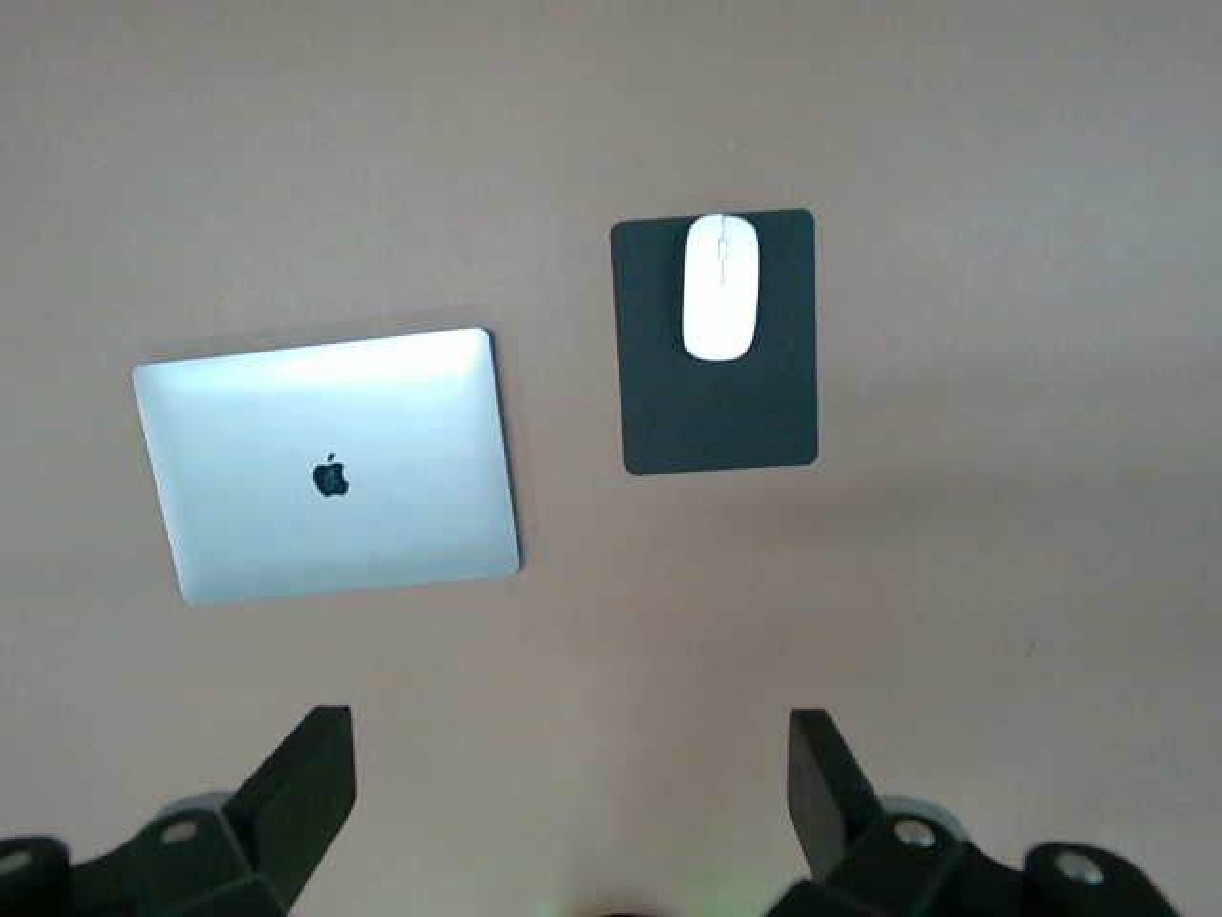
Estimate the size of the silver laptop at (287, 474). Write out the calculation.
Actual size ≈ 30.7 cm
Edge pixels: (157, 489), (503, 450)
Size in pixels = √((503 − 157)² + (489 − 450)²) = 348 px
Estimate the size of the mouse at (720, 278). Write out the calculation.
Actual size ≈ 11.2 cm
Edge pixels: (717, 360), (723, 215)
Size in pixels = √((723 − 717)² + (360 − 215)²) = 145 px
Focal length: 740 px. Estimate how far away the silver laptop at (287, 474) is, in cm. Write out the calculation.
Distance from the camera = focal length × actual size / size in pixels = 740 × 30.7 / 348 = 65.3 cm
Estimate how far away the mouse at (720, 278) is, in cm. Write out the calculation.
Distance from the camera = focal length × actual size / size in pixels = 740 × 11.2 / 145 = 57.2 cm
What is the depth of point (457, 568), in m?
0.65
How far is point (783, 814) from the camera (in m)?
0.70
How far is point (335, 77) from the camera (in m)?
0.58
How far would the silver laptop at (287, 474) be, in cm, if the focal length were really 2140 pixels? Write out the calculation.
Distance from the camera = focal length × actual size / size in pixels = 2140 × 30.7 / 348 = 188.8 cm
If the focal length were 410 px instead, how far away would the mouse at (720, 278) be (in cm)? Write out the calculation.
Distance from the camera = focal length × actual size / size in pixels = 410 × 11.2 / 145 = 31.7 cm
